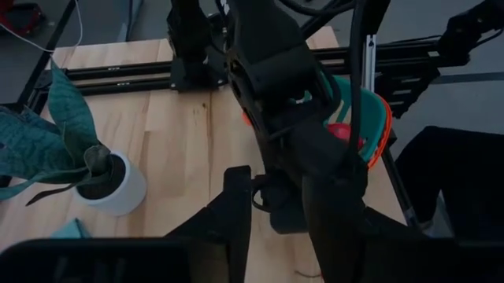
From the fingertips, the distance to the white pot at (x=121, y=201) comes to 39 cm.
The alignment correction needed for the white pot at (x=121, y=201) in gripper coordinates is 23 cm left and 18 cm down.
